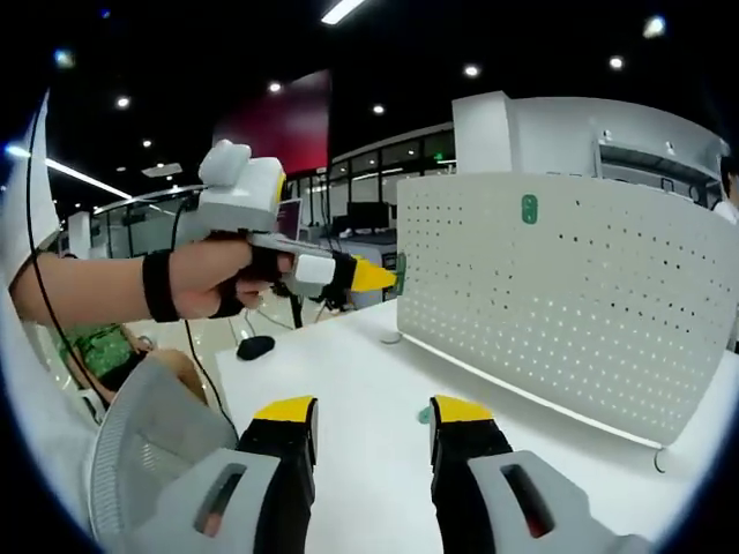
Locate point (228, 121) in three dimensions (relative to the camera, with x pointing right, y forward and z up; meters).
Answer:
(-0.573, 0.671, 0.645)

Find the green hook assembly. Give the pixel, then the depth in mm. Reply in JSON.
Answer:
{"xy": [401, 271], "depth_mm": 236}

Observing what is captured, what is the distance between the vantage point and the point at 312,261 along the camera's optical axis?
7.00 inches

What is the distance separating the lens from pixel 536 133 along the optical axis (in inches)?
73.11

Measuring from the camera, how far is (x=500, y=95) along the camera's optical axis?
1805 mm

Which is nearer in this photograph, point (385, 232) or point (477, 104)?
point (477, 104)

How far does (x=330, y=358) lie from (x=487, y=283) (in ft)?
1.159

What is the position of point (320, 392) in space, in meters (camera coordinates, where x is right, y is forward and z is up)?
(-0.095, 0.400, -0.193)

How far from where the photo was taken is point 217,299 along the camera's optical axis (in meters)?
0.176

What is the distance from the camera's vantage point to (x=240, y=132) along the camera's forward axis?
0.661 metres

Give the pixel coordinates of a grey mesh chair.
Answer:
(150, 450)

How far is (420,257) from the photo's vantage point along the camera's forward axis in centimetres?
50.1

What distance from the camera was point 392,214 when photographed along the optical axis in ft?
13.889

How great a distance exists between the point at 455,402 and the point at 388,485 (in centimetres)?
23.7

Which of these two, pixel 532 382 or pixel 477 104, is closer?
pixel 532 382

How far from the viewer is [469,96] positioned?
208.8cm

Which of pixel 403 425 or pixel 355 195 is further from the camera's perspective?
pixel 355 195

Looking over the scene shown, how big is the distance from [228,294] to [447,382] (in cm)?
39.4

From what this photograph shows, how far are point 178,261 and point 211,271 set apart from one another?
0.099 feet
